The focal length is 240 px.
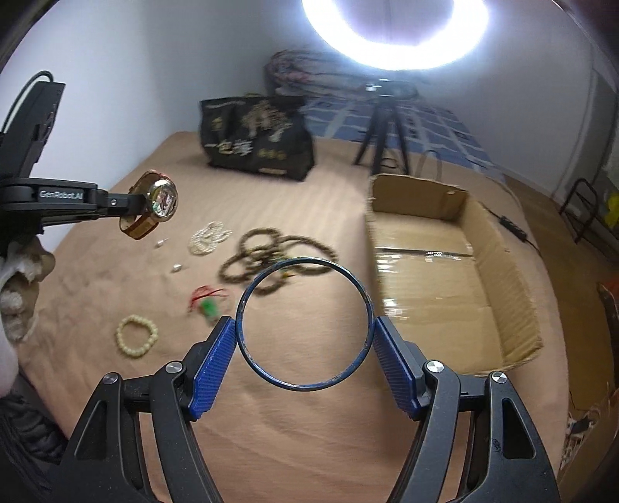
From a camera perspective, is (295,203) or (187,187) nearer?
(295,203)

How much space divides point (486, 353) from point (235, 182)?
1.514ft

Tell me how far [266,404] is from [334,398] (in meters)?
0.060

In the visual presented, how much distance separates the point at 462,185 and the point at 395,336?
480mm

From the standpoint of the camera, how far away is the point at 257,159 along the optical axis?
39.8 centimetres

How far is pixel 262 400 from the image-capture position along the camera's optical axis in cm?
18.1

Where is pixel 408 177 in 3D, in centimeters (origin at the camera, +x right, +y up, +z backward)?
(14.4, 11.0, -29.5)

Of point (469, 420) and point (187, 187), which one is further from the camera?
point (187, 187)

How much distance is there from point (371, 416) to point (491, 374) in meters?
0.143

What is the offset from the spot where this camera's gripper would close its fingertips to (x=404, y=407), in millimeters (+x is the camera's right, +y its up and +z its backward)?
(34, -16, 63)

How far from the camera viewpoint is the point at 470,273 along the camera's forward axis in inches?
10.17

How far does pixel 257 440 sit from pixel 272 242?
22.9 cm

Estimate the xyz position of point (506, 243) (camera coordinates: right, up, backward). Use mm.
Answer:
(354, 24, -304)

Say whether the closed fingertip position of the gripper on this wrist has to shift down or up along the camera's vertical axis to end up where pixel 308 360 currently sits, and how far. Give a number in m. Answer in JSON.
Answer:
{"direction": "down", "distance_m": 0.059}

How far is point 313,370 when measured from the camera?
0.199 m

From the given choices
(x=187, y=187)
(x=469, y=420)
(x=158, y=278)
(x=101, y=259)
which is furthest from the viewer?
(x=187, y=187)

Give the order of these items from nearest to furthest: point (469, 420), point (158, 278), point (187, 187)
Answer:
point (469, 420), point (158, 278), point (187, 187)

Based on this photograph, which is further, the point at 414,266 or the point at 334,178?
the point at 334,178

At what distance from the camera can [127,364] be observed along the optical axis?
0.628ft

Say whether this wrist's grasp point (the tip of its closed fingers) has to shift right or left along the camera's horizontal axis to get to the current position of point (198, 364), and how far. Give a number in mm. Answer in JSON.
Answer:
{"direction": "left", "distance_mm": 40}

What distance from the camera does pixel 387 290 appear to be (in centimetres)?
25.0

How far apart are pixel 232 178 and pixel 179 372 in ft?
1.326

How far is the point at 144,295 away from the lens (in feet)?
0.823

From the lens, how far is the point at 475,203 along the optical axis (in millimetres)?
274

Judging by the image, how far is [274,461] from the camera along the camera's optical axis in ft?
0.472

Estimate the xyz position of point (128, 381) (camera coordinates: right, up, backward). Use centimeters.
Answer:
(-6.6, -4.7, -6.2)

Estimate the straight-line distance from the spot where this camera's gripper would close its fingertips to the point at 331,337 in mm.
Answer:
103
